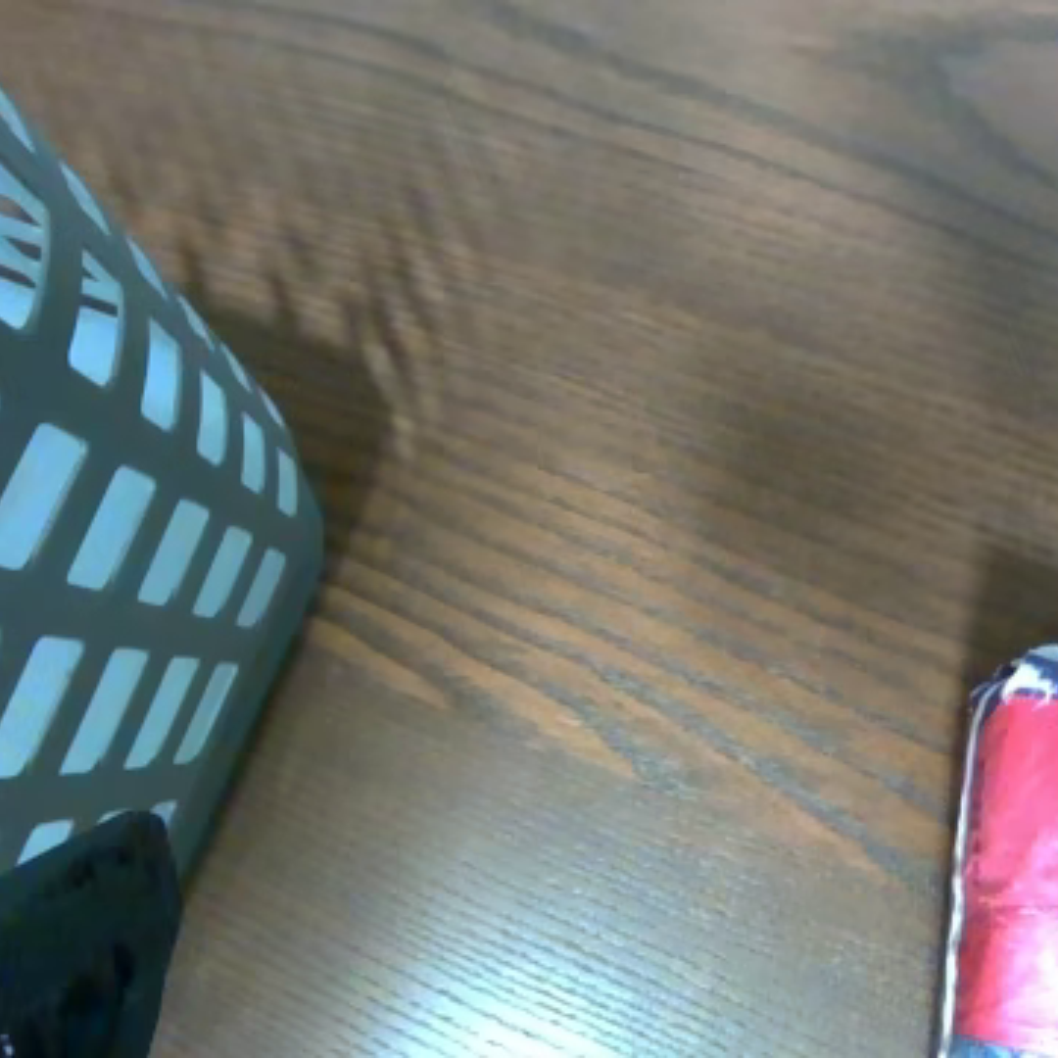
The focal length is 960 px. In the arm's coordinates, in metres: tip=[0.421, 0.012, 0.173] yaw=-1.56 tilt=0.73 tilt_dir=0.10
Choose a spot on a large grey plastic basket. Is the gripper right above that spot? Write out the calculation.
Large grey plastic basket: at (7, 512)
Where the gripper would land: (687, 821)
Offset right in the image: about -0.102 m
Offset up in the image: about 0.049 m
Image right, in the arm's axes = (cos(yaw), sin(yaw)) = (cos(-1.56), sin(-1.56)) = (0.011, -1.000)
Image up, in the arm's axes = (-sin(yaw), cos(yaw)) = (1.000, 0.011)
Move = offset right * image right + offset up * image up = -0.102 * (0.011, -1.000) + 0.049 * (1.000, 0.011) = (0.048, 0.103) m
Goal = tip + move = (0.421, 0.012) + (0.048, 0.103) = (0.469, 0.115) m
Length of the move = sqrt(0.048^2 + 0.103^2) = 0.114 m
Lined up (within 0.02 m)? 0.114 >= 0.02, so no
